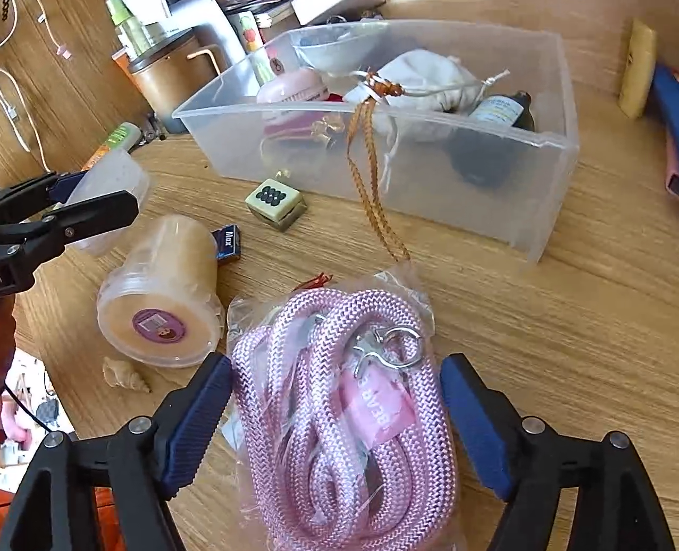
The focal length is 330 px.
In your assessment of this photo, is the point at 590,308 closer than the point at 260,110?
Yes

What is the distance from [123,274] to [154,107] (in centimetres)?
28.3

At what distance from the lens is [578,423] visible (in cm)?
10.3

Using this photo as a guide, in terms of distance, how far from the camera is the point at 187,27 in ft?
0.89

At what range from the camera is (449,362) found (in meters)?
0.10

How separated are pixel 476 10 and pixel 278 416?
1.225 ft

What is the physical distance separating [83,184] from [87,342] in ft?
0.40

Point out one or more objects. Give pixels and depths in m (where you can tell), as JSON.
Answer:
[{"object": "open tub", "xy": [161, 295], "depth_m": 0.124}, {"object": "mahjong tile", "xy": [273, 200], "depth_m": 0.195}, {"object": "clear plastic bag", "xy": [340, 426]}, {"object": "shell", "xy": [124, 373], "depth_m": 0.157}]

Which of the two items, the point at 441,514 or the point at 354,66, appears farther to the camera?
the point at 354,66

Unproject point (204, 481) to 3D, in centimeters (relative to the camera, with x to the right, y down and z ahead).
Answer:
(-6.5, 10.0, 12.6)

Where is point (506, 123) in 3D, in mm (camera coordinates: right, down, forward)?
(91, -83, 148)

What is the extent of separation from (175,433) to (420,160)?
140 millimetres

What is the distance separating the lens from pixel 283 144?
7.01 inches

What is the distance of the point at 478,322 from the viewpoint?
0.14 meters

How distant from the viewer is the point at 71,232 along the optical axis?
11.2cm

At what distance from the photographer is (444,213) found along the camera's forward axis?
16.5cm

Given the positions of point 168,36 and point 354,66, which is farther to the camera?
point 168,36

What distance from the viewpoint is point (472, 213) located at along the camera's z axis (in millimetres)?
153
